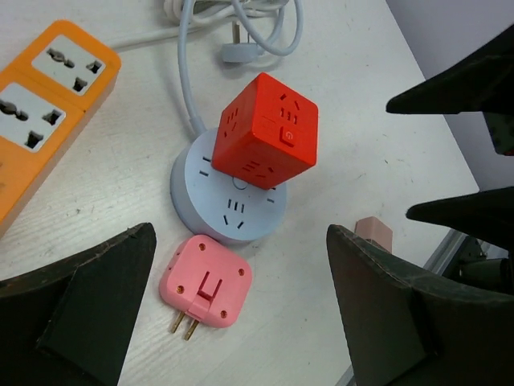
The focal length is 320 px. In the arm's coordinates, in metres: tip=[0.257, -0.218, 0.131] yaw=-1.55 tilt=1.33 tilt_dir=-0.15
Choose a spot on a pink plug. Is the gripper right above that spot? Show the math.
Pink plug: pixel (206, 281)
Where the gripper would land: (158, 265)
Offset right in the picture ≈ 0.033 m
Offset up in the picture ≈ -0.010 m
Picture right, in the arm's axes = (cos(yaw), sin(yaw)) = (cos(-1.55), sin(-1.55)) = (0.021, -1.000)
Picture up, in the arm's axes = (-sin(yaw), cos(yaw)) = (1.000, 0.021)
Move = offset right × picture right + offset up × picture up = 0.033 × (0.021, -1.000) + (-0.010) × (1.000, 0.021) = (-0.009, -0.033) m
New position = tip + move = (0.257, -0.218) + (-0.009, -0.033) = (0.248, -0.251) m
Length of the move = √((-0.009)² + (-0.033)²) = 0.034 m
Lined up (within 0.02 m)? 0.034 ≥ 0.02, so no
